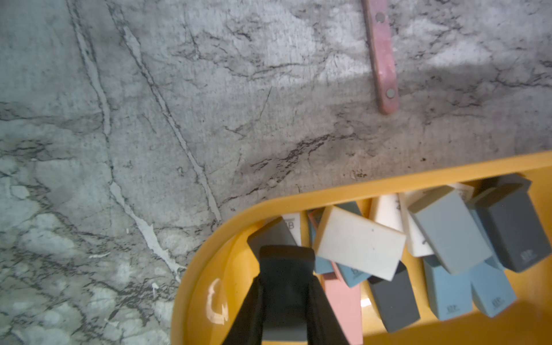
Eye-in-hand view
Can you tell how far the surface at (212, 160) is from the camera?
(A) 0.061 m
(B) 0.184 m
(C) 0.088 m
(D) 0.127 m
Answer: D
Find the distance between the surface at (346, 44) and the camera.
(A) 0.081 m
(B) 0.127 m
Answer: B
Guess how far the dark grey eraser located at (285, 268) is from the lens.
(A) 0.077 m
(B) 0.037 m
Answer: A
